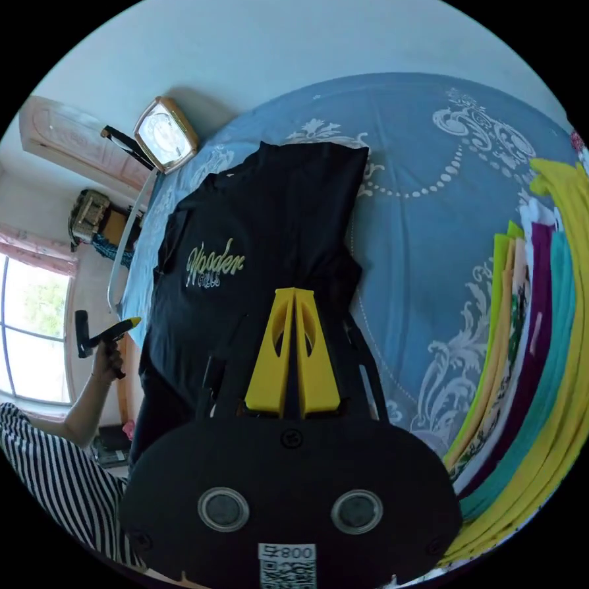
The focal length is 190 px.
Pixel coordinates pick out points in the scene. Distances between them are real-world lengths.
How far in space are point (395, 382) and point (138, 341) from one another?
0.958 metres

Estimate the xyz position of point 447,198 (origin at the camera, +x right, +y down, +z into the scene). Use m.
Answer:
(0.239, -0.150, 0.205)

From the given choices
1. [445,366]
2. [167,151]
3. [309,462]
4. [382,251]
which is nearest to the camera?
[309,462]

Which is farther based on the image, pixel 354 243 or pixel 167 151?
pixel 167 151

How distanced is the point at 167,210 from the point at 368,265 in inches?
37.73

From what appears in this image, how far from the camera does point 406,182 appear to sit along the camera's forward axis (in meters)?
0.242

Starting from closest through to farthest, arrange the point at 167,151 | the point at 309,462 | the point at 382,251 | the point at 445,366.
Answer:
1. the point at 309,462
2. the point at 445,366
3. the point at 382,251
4. the point at 167,151

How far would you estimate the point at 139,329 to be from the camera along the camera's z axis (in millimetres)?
652

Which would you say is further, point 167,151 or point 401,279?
point 167,151

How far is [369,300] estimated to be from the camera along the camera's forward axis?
0.798 ft

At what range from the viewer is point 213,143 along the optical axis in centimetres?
64.5

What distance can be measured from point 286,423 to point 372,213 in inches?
11.92

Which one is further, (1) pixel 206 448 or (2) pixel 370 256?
(2) pixel 370 256

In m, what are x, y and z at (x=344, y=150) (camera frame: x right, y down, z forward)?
(0.101, -0.287, 0.297)

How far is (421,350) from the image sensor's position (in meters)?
0.196

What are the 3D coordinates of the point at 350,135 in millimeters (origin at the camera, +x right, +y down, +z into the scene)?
(125, -357, 314)

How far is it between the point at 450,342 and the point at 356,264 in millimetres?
169

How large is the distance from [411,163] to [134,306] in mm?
1170

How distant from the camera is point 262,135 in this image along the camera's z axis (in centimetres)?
46.6

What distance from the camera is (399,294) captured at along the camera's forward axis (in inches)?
8.83

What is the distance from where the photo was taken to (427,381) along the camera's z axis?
18.3cm

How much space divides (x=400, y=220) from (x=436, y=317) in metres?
0.150

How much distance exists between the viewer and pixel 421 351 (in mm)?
196
